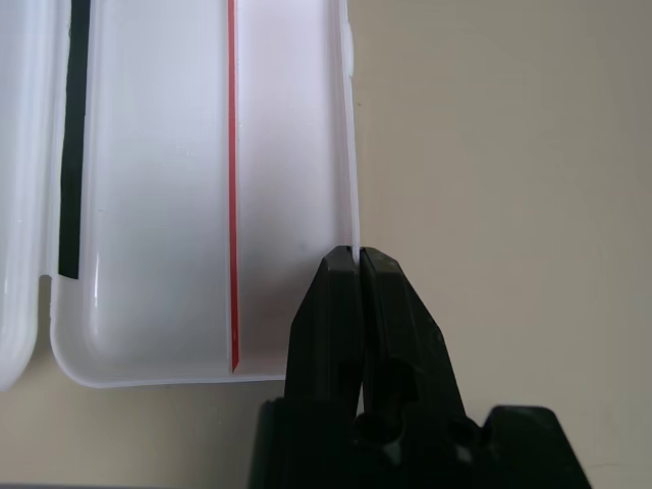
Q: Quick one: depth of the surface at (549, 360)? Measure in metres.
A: Roughly 0.122 m
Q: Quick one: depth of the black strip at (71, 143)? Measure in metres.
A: Roughly 0.122 m
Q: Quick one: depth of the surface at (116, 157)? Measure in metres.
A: Roughly 0.124 m
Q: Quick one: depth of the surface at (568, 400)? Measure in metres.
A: Roughly 0.119 m
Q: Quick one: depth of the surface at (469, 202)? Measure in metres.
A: Roughly 0.134 m
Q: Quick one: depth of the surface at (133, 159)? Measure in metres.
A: Roughly 0.124 m
